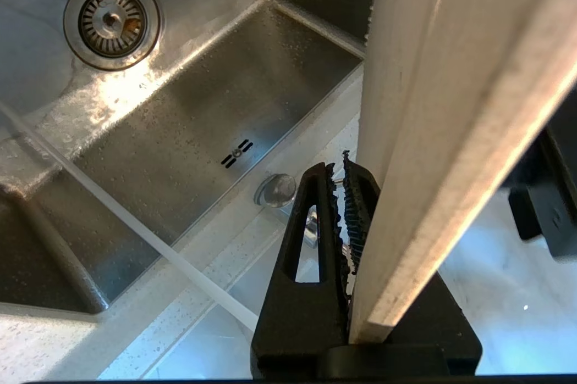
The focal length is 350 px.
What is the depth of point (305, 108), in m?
0.513
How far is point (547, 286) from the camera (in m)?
0.492
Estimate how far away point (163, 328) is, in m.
0.490
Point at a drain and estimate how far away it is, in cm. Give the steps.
Location: (111, 16)
Edge pixels: (64, 29), (158, 29)
Apparent size = 158 - 64 = 94 px
Physical size ≈ 11.3 cm
Depth = focal length * physical size / apparent size = 350 * 11.3 / 94 = 42.1 cm
